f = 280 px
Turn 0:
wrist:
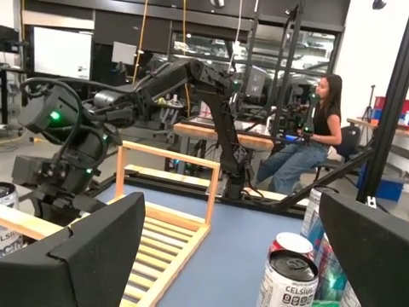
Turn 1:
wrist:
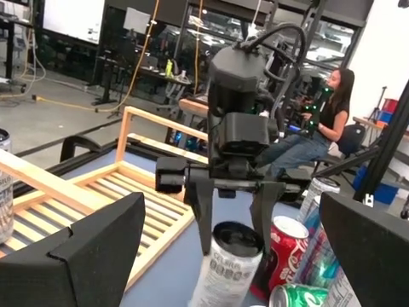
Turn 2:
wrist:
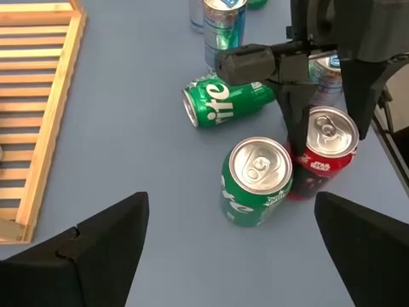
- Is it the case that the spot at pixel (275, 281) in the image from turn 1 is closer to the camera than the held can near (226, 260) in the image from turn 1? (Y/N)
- N
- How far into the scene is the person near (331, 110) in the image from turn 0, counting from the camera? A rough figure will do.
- 2.0 meters
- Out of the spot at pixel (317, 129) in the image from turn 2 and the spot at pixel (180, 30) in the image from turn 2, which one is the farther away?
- the spot at pixel (180, 30) in the image from turn 2
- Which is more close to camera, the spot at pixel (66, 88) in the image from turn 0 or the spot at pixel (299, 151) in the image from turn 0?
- the spot at pixel (66, 88) in the image from turn 0
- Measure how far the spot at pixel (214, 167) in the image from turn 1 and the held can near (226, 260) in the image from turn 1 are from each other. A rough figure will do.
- 0.1 meters
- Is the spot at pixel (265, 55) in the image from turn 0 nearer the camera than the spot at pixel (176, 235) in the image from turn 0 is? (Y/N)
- N
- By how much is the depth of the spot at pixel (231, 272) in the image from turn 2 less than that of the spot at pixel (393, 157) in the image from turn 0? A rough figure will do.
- 3.1 meters
